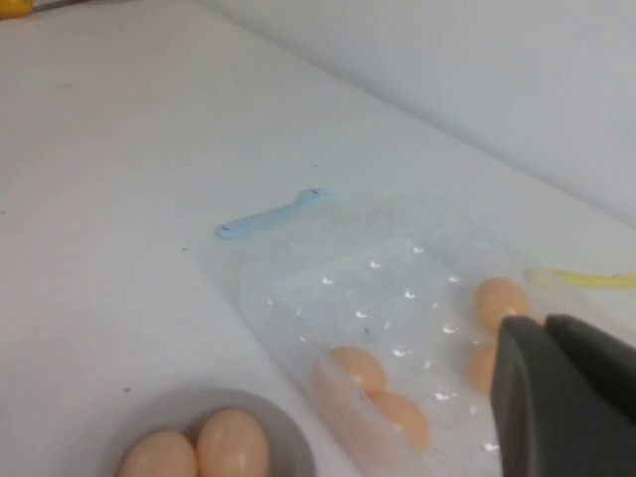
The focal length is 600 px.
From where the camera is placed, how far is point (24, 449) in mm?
372

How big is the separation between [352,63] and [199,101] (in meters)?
0.24

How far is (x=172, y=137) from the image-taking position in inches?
28.40

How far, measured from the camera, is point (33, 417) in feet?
1.28

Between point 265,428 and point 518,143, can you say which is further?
point 518,143

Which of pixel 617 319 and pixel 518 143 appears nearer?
pixel 617 319

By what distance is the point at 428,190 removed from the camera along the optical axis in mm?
696

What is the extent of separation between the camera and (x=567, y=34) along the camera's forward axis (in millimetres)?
631

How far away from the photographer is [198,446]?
0.35 metres

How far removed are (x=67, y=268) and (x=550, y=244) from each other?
0.47 metres

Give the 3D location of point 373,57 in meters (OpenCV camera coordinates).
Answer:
(0.089, -0.267, 0.855)

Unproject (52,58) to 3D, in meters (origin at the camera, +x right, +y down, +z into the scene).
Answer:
(-0.368, -0.268, 0.864)

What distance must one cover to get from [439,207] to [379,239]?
98 millimetres

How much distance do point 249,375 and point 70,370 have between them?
4.95 inches

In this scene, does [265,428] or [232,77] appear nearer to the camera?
[265,428]

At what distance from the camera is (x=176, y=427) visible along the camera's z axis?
0.38 metres

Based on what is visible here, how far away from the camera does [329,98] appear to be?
874 millimetres

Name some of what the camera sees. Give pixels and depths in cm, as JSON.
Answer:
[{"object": "box", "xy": [378, 278], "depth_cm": 54.9}, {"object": "egg", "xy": [500, 301], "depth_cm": 46.8}]
